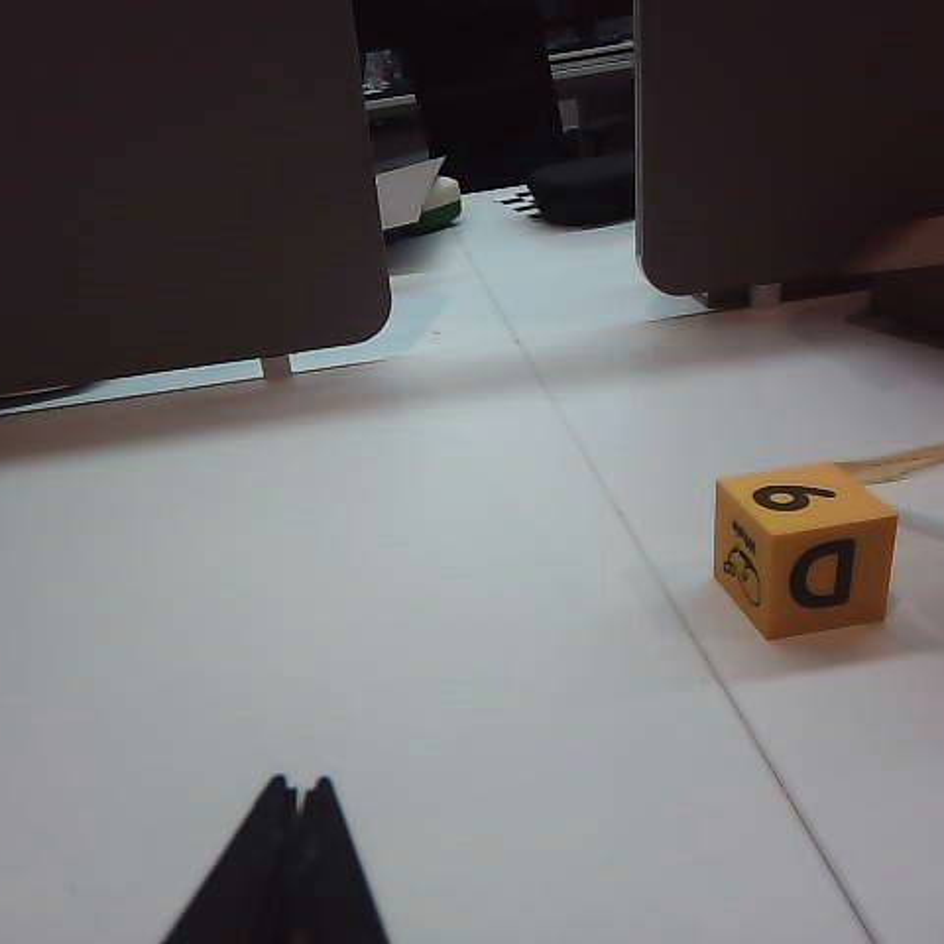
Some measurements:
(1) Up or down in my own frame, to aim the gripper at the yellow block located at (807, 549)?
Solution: down
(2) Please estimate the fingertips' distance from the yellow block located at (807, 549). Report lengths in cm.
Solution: around 31.2 centimeters
